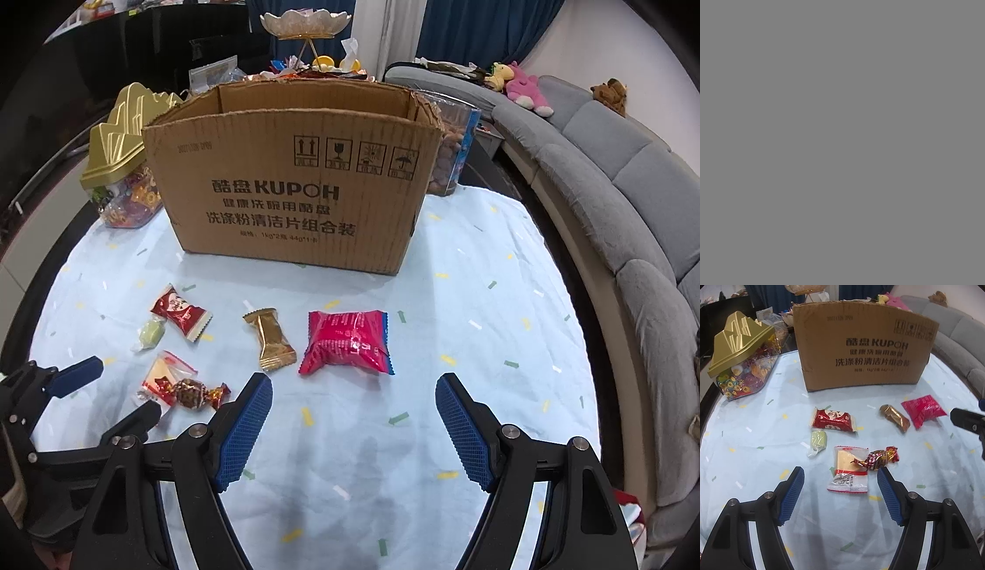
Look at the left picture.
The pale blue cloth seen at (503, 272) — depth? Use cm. 28.3 cm
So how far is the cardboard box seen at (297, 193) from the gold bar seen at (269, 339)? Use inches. 4.5 in
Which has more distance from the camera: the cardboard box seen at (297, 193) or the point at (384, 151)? the cardboard box seen at (297, 193)
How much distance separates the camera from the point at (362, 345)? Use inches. 7.2 in
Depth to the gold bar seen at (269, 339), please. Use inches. 7.8 in
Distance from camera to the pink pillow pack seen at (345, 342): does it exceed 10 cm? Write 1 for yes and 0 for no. 1
